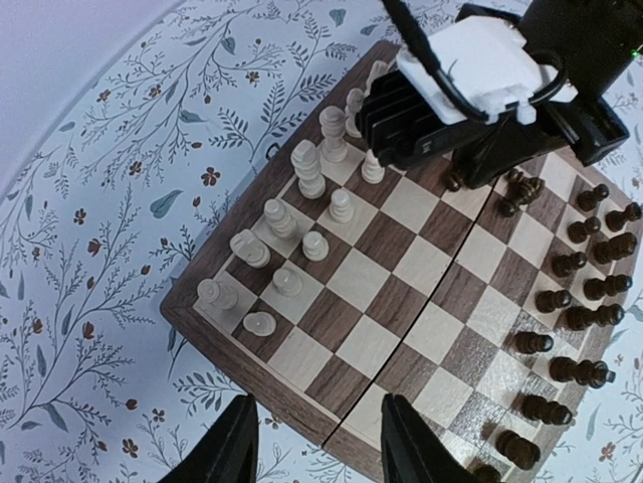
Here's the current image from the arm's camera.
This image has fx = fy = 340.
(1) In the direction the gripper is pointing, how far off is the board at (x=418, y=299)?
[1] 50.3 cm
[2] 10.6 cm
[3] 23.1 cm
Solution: 2
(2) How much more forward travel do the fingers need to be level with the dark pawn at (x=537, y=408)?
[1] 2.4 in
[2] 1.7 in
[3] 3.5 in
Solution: 2
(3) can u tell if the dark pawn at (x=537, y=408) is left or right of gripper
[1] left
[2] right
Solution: 2
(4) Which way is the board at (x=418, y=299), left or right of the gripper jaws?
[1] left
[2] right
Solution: 2
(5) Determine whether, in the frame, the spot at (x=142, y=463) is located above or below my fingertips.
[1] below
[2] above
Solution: 1
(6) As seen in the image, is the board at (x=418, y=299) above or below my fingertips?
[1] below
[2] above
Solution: 2
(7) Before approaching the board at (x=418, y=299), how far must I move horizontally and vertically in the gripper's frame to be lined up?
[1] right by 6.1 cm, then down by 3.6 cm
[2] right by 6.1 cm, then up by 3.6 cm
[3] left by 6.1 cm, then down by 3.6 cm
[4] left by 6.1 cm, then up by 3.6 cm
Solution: 1
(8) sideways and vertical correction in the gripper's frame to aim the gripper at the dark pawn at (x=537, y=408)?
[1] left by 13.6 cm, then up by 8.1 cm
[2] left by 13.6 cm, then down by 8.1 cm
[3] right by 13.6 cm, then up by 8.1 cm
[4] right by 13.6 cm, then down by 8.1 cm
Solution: 4
